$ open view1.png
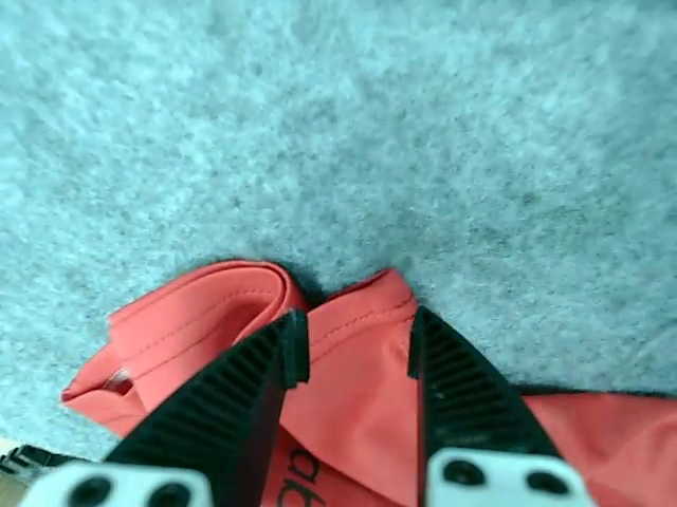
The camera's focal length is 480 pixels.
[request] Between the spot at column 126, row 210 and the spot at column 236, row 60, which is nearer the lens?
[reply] spot at column 236, row 60
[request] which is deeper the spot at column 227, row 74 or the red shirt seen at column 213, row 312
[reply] red shirt seen at column 213, row 312
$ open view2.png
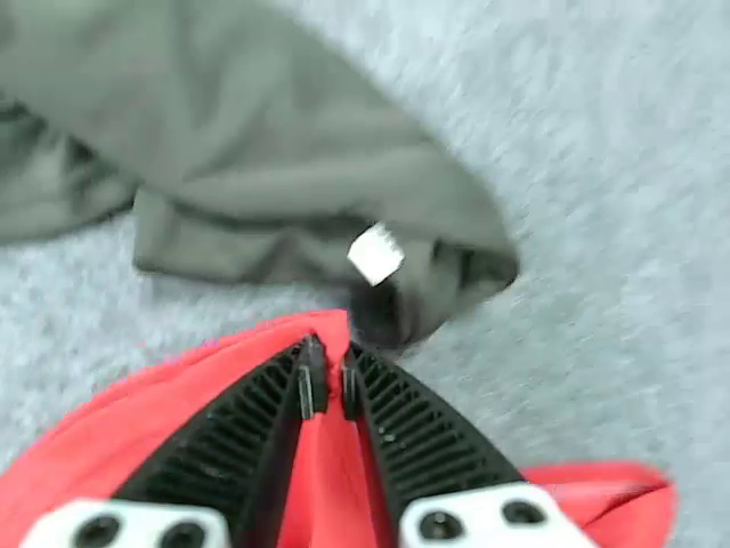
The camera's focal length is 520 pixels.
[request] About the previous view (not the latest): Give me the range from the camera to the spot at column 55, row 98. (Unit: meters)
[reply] 0.123
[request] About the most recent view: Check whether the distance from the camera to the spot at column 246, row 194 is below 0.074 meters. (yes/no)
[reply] No.
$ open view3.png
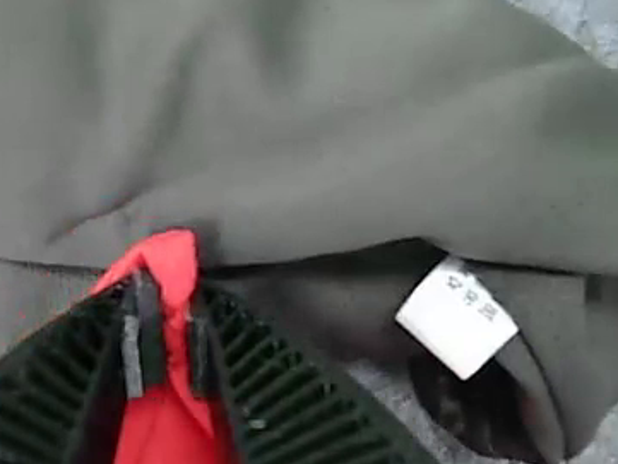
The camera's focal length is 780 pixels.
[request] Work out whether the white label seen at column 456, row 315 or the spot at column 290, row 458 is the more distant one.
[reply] white label seen at column 456, row 315
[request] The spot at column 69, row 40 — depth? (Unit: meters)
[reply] 0.130
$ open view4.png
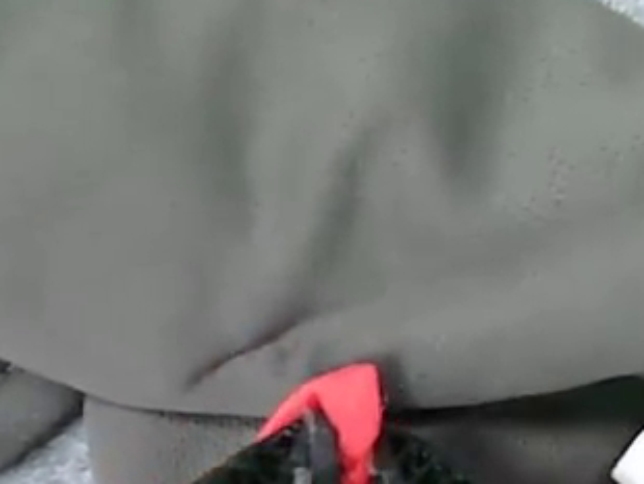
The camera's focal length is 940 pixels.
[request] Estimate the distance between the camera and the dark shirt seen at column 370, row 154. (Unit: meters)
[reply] 0.140
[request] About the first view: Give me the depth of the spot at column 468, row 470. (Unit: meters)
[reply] 0.076
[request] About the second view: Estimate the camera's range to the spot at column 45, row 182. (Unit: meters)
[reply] 0.183
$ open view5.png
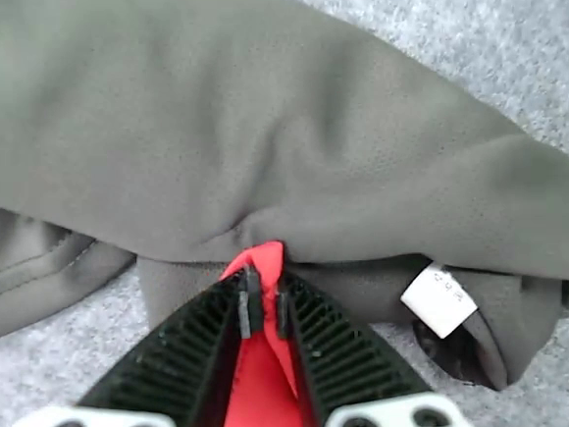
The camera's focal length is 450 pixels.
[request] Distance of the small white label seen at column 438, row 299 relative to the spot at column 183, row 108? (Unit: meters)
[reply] 0.094
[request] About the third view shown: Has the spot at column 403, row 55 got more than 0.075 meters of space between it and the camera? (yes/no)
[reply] Yes.
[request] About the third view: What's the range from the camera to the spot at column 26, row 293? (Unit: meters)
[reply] 0.143
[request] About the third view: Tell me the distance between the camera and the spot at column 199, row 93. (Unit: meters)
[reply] 0.135
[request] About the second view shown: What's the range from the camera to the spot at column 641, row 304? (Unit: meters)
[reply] 0.227
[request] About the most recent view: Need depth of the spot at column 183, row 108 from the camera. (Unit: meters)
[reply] 0.131
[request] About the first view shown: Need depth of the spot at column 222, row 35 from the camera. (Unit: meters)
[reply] 0.110
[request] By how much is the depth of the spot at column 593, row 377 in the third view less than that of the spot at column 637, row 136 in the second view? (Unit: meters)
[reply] 0.070
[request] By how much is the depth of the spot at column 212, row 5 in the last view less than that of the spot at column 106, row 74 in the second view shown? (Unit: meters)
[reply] 0.042
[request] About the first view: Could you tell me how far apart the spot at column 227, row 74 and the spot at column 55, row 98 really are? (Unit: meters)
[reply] 0.046
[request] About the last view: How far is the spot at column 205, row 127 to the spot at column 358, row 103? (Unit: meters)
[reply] 0.046
